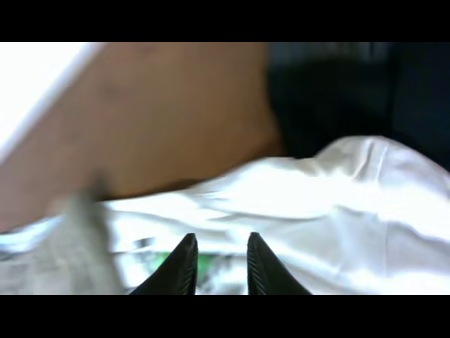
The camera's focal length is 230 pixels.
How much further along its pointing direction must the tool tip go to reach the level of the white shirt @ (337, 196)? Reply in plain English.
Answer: Something like 82 mm.
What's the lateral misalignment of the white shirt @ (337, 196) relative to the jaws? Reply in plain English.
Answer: Approximately 90 mm to the right.
